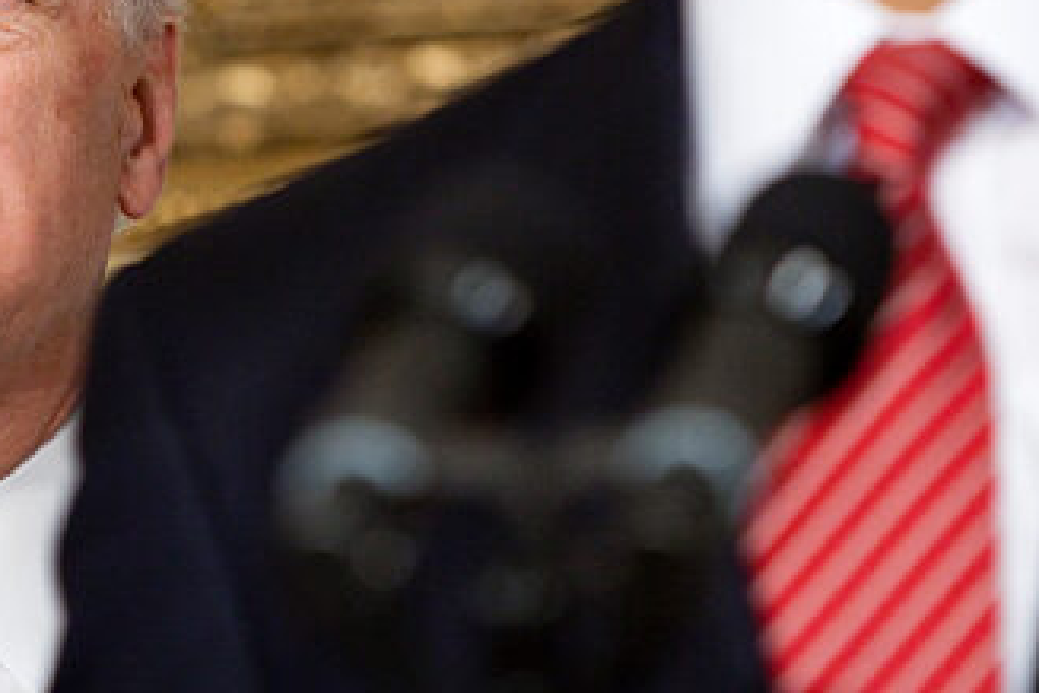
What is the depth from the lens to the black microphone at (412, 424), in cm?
367.6
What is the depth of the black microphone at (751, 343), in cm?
367.7
